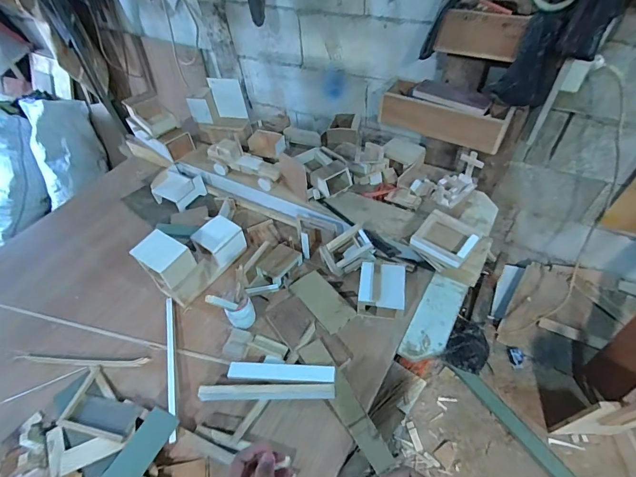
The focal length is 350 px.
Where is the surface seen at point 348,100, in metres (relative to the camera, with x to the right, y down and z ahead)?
(0.125, -0.561, 1.435)

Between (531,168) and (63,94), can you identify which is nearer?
(531,168)

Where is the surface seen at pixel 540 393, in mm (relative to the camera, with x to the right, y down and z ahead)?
(894, 624, 1419)

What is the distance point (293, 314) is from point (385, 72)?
93.6 cm

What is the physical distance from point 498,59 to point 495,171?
15.95 inches

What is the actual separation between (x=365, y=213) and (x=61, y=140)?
1897 mm

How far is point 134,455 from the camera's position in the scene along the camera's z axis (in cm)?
67.5

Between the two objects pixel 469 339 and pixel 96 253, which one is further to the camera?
pixel 469 339

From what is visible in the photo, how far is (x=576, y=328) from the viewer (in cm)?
139.1

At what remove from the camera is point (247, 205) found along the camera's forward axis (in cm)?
113.7

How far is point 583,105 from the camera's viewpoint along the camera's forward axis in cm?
104.5

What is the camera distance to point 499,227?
58.26 inches

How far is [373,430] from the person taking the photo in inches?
27.30

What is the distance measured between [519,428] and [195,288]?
4.237 feet

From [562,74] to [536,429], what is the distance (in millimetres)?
1223

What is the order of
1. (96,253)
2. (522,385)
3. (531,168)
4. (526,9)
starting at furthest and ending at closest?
(522,385), (531,168), (96,253), (526,9)

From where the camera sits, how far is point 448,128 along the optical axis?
43.00 inches

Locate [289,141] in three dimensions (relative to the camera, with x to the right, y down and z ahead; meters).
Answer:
(-0.107, -0.361, 1.308)

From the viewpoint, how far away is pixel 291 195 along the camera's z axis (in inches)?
42.26

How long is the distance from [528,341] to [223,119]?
1.519 m

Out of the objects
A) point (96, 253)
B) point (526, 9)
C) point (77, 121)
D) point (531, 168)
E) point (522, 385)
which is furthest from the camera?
point (77, 121)

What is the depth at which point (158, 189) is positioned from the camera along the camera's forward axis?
45.51 inches

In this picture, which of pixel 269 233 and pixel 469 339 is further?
pixel 469 339
